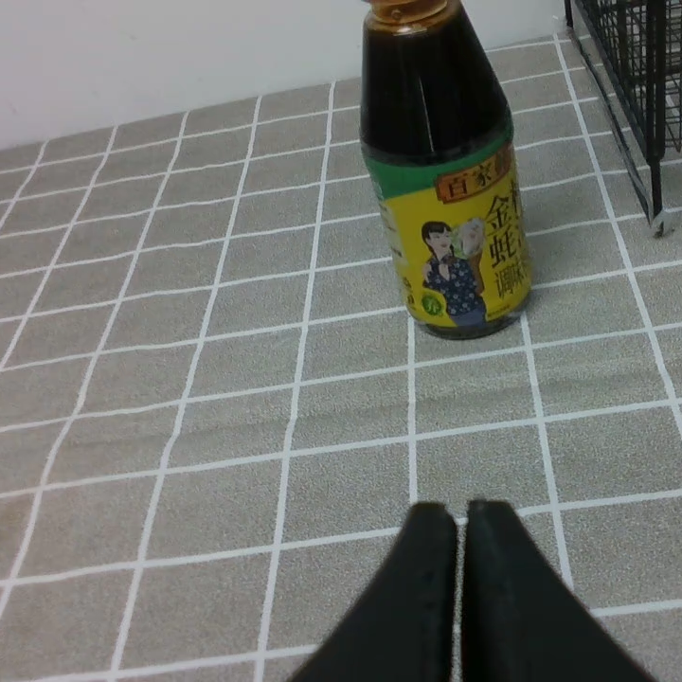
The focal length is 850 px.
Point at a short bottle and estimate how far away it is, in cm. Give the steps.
Pixel: (445, 188)
Opposite edges: (370, 175), (516, 158)
Span in pixels = sqrt((516 - 370)^2 + (175 - 158)^2) = 147 px
Real span: about 5.3 cm
Depth = focal length * real span / span in pixels = 850 * 5.3 / 147 = 30.6 cm
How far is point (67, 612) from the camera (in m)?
0.284
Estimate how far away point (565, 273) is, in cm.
37.3
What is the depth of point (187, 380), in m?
0.361
